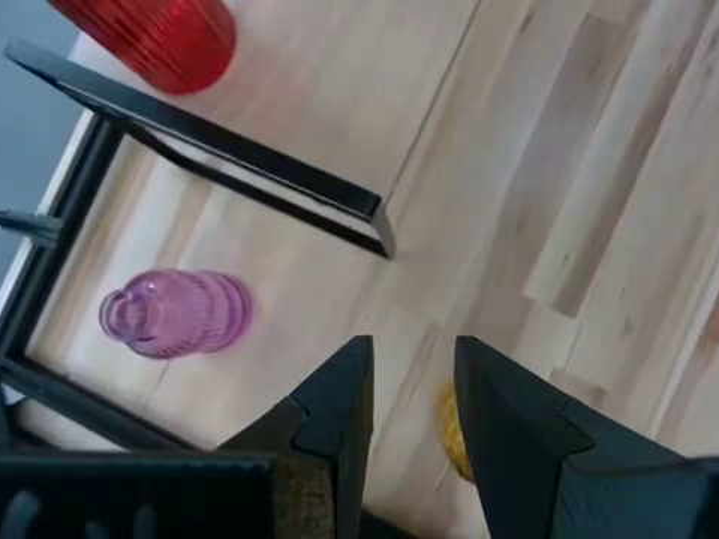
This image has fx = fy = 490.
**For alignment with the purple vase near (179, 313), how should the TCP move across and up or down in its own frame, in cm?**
13.6 left, then 7.3 down

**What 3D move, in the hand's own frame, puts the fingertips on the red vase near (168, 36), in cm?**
10.4 left, then 8.2 up, then 14.2 forward

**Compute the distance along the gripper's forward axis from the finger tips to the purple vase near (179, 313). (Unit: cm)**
18.3

